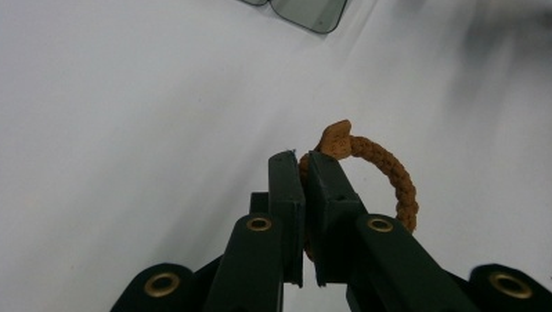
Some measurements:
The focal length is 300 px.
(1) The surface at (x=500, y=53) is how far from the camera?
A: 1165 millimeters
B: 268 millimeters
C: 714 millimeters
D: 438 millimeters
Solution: B
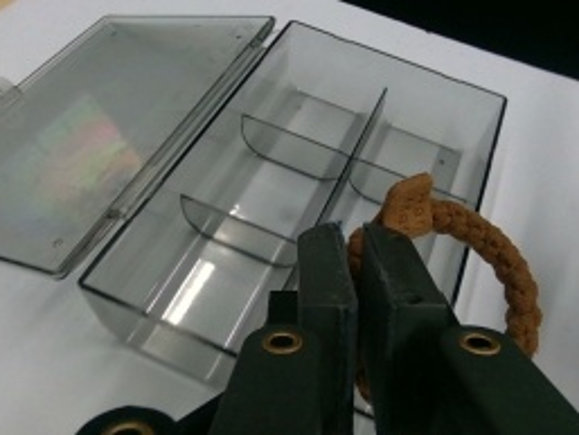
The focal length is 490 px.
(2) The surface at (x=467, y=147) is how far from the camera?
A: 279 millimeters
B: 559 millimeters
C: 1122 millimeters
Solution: A
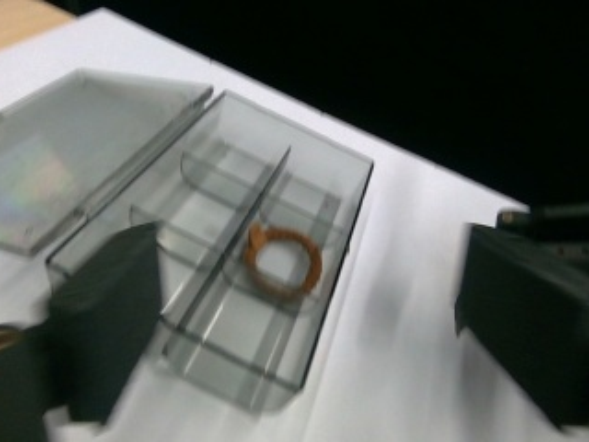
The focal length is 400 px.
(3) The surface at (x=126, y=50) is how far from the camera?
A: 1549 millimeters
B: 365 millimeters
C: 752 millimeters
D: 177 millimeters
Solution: B
